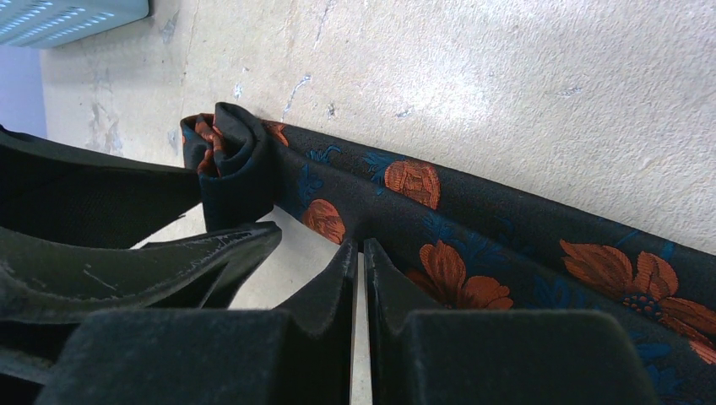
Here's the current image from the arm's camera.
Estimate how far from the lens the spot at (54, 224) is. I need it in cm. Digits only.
12.4

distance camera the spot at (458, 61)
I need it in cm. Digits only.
12.1

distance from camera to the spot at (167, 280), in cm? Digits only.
9.6

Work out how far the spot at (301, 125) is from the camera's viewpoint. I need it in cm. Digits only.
17.1

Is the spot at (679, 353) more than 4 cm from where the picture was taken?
yes

